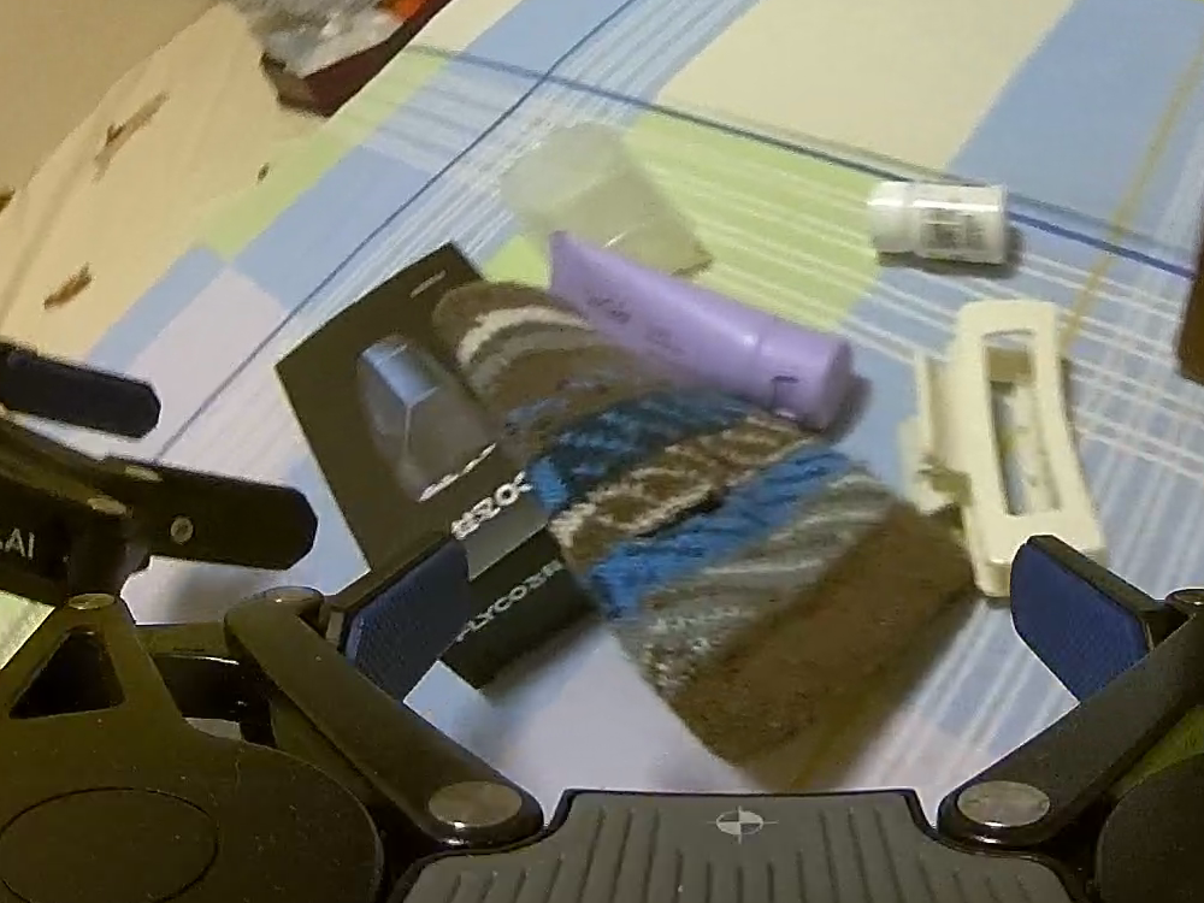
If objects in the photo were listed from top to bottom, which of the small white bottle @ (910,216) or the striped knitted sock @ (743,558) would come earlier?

the small white bottle

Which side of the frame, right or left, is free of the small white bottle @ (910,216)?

left

